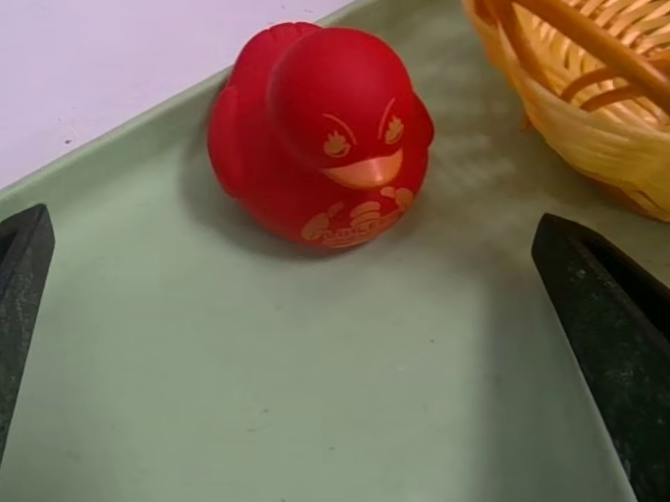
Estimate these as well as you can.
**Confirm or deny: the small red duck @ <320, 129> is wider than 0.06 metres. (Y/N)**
N

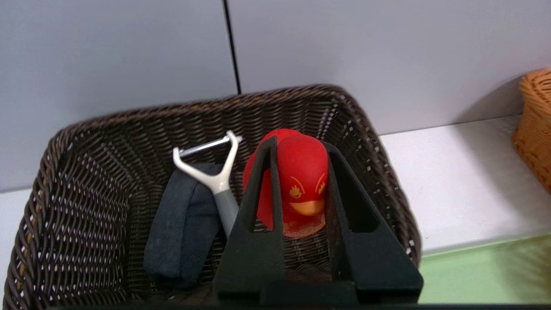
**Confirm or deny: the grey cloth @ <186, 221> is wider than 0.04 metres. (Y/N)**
Y

